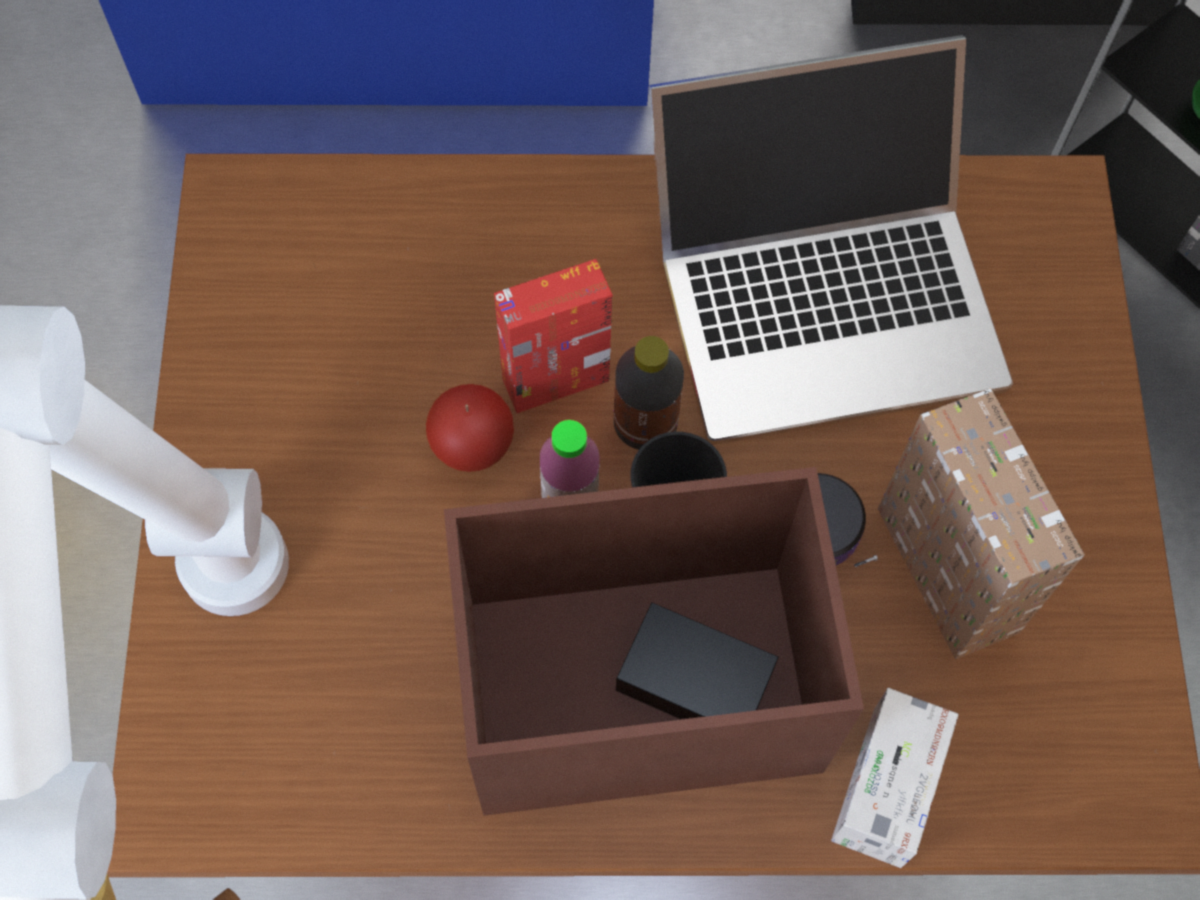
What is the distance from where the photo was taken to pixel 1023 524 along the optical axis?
4.224 ft

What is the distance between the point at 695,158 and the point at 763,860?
655 millimetres

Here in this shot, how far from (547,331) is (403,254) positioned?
26.6cm

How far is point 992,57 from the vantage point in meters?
2.858

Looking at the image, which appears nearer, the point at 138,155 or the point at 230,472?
the point at 230,472

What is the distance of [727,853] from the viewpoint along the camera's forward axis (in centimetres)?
138.8

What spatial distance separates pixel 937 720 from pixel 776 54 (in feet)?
5.769

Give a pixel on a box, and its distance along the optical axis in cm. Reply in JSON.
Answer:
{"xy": [976, 524], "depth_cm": 129.4}

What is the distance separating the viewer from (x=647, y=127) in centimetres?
279.0

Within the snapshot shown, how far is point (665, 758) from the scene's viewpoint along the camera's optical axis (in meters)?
1.284

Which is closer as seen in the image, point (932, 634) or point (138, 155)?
point (932, 634)

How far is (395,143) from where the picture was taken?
9.089 feet

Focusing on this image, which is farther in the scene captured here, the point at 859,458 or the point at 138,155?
the point at 138,155

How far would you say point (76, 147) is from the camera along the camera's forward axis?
2.760 meters

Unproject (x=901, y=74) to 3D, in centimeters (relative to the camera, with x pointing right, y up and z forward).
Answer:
(28.7, 35.8, 153.4)

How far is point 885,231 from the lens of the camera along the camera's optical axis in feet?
5.339

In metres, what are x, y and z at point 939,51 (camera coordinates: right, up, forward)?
(0.322, 0.378, 1.527)

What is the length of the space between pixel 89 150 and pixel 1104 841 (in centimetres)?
207.3
